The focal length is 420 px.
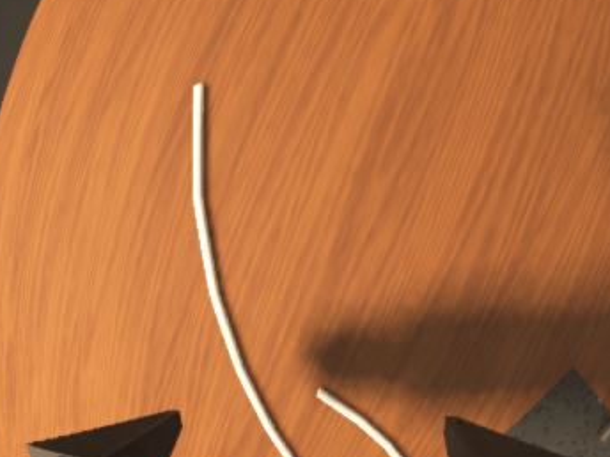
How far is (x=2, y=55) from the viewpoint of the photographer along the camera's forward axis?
3.030 ft

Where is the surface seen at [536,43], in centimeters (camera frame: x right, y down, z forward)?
(9.1, -7.9, 14.1)

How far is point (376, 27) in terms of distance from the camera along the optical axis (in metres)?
0.150

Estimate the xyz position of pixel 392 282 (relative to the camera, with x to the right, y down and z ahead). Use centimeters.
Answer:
(3.4, 2.1, 15.8)

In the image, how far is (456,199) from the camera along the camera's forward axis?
152 millimetres

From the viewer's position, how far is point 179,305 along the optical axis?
6.71 inches

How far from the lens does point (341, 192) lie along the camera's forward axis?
0.516ft

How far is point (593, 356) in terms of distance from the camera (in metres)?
0.149

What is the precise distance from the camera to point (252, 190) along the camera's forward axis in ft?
0.531

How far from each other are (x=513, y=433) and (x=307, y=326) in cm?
10.7

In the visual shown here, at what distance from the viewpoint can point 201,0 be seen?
157 mm

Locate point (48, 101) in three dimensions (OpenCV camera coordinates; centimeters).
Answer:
(-12.3, -6.4, 17.1)

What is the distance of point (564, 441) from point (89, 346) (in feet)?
0.774

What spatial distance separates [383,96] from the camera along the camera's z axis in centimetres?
15.2
